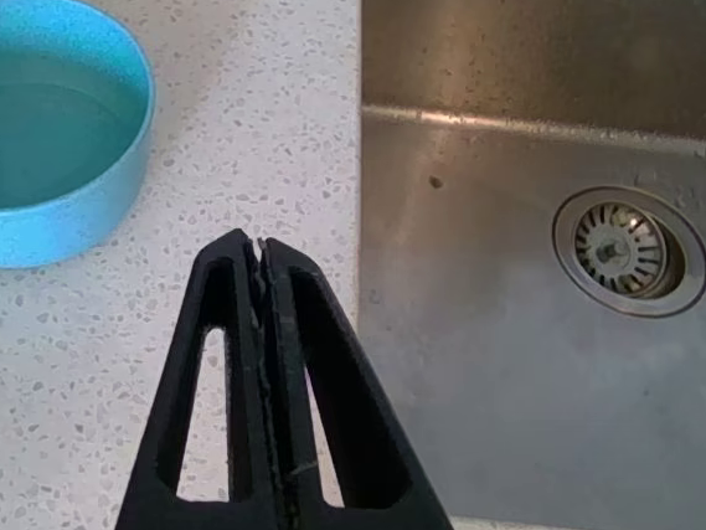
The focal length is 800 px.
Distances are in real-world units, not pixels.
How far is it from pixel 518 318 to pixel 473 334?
0.030 m

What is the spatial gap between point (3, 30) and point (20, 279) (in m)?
0.107

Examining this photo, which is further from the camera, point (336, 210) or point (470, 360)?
point (470, 360)

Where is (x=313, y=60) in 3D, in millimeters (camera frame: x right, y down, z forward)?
(-20, -93, 372)

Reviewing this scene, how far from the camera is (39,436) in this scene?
263mm

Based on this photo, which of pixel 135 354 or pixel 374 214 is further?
pixel 374 214

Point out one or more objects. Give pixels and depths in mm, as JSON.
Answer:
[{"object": "sink", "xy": [638, 221], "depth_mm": 549}, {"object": "blue bowl", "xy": [4, 128], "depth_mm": 317}]

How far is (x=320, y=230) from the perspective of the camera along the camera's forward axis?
327 millimetres

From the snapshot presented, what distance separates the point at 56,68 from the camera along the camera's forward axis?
32.9 centimetres

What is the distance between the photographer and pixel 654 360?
0.497m

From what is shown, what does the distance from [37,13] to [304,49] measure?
12.2 cm

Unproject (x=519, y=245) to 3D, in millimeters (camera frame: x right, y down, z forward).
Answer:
(97, -12, 522)

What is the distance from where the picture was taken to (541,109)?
56.3 cm

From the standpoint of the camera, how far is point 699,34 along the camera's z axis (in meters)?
0.527

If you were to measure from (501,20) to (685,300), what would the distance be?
0.654 feet

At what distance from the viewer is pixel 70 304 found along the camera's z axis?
0.954 feet

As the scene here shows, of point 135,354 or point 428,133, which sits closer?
point 135,354

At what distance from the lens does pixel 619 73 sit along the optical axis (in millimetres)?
544
